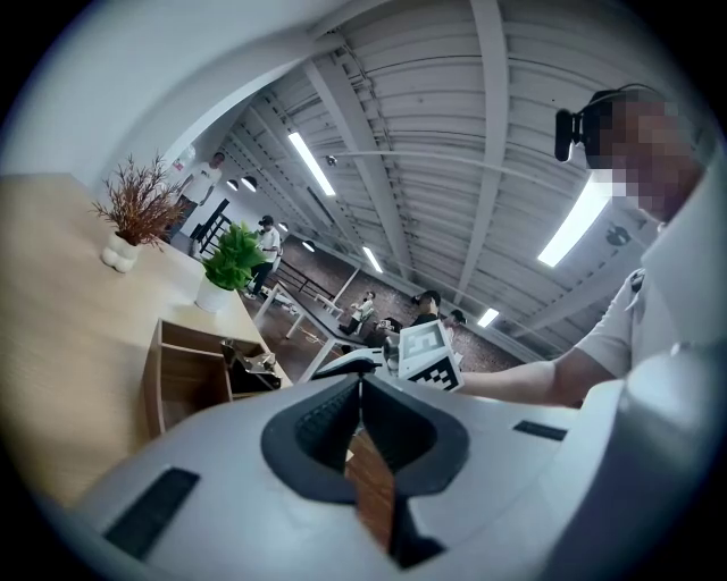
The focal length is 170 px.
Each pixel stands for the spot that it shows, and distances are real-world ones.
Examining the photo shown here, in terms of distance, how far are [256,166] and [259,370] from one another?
5.759m

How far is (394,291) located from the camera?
15.411ft

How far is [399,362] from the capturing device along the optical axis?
0.211 metres

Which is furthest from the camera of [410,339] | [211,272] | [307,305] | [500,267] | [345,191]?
[345,191]

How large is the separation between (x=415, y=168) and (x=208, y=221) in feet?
13.746

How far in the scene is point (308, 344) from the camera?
9.394 ft

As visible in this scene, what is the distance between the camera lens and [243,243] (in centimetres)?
42.4

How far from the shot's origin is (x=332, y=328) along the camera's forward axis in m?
1.544

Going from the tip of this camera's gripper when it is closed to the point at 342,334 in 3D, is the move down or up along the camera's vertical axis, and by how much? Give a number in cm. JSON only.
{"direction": "down", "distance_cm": 38.2}

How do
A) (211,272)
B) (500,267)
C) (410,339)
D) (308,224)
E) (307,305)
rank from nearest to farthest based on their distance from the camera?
(410,339)
(211,272)
(307,305)
(500,267)
(308,224)

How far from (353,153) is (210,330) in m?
2.269

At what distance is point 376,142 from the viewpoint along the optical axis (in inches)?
72.52

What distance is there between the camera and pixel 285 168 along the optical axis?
3.591 metres

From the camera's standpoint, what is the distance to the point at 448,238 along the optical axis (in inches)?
108.21

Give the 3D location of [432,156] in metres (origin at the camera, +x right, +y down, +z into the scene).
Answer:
(0.649, -1.231, 1.272)

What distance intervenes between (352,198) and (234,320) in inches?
140.87

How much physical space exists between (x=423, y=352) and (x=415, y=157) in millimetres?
2409

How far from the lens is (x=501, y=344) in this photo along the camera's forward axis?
3.631 metres

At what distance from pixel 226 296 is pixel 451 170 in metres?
2.369

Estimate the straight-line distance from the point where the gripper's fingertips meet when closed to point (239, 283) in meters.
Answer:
0.525

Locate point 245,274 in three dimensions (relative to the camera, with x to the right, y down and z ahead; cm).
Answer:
(-37.0, -5.0, 48.8)

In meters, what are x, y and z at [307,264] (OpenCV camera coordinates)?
(-1.636, -0.742, 4.999)

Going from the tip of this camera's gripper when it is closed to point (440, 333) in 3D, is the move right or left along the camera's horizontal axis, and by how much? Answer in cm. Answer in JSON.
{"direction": "right", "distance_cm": 9.1}

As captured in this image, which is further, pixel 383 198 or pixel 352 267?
pixel 352 267

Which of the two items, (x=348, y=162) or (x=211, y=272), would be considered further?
(x=348, y=162)

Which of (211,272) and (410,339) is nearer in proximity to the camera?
(410,339)

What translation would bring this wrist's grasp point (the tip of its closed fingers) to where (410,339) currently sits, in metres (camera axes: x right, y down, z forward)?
(0.058, 0.015, 0.110)
